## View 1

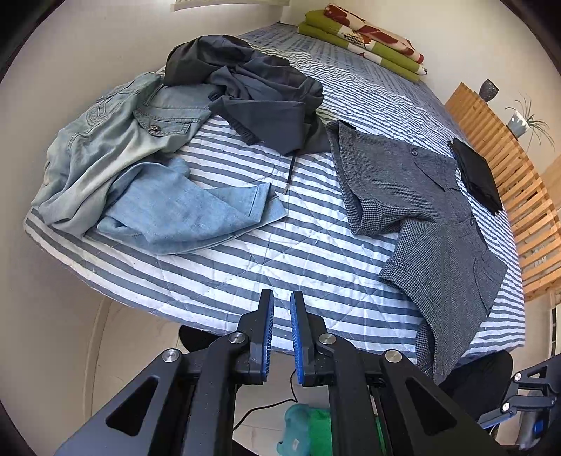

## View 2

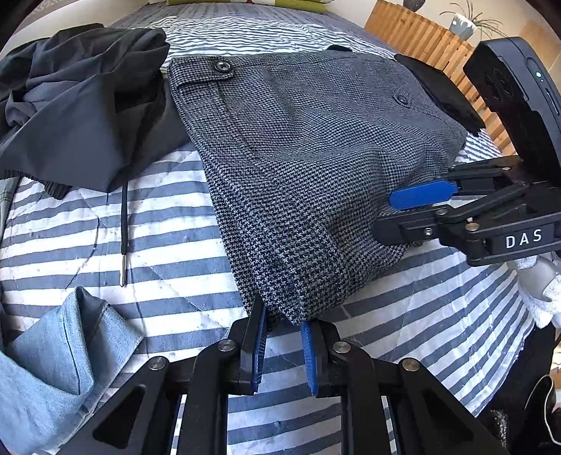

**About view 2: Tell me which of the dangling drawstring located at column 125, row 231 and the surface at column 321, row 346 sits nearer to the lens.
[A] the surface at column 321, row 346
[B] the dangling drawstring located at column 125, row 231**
[A] the surface at column 321, row 346

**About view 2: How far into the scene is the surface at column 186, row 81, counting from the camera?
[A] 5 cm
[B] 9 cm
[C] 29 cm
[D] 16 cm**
[D] 16 cm

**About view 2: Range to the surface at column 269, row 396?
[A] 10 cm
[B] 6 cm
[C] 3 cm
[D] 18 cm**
[A] 10 cm

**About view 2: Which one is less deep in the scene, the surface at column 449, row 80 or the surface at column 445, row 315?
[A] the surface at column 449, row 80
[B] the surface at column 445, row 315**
[B] the surface at column 445, row 315

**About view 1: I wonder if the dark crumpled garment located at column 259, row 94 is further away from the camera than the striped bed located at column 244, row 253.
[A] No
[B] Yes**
[B] Yes

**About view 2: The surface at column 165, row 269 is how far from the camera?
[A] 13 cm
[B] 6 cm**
[A] 13 cm

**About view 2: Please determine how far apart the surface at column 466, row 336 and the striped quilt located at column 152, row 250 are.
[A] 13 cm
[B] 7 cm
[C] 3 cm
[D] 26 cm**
[D] 26 cm

